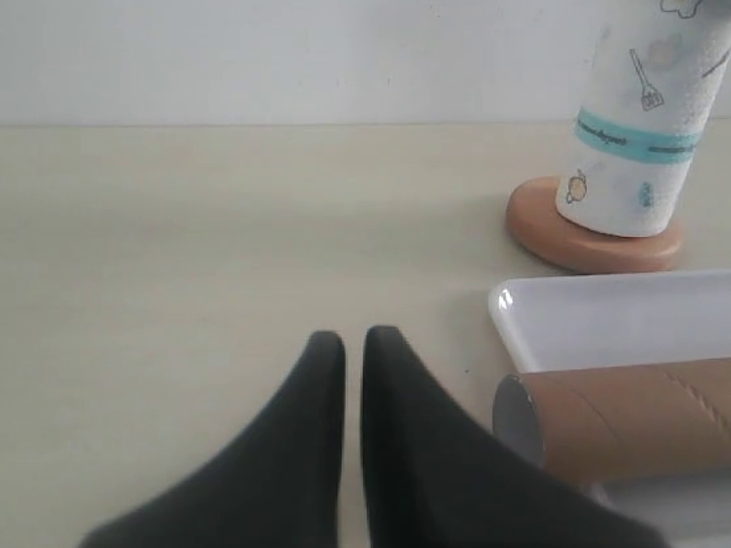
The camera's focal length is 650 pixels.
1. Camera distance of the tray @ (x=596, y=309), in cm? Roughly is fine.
44 centimeters
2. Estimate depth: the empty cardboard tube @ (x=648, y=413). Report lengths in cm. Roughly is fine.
30 centimeters
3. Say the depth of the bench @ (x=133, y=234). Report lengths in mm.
487 millimeters
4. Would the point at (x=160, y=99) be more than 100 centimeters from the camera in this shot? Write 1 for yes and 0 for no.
0
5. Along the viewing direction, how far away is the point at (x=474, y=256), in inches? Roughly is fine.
19 inches
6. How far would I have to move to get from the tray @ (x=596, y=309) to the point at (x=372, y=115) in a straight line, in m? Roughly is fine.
0.33 meters
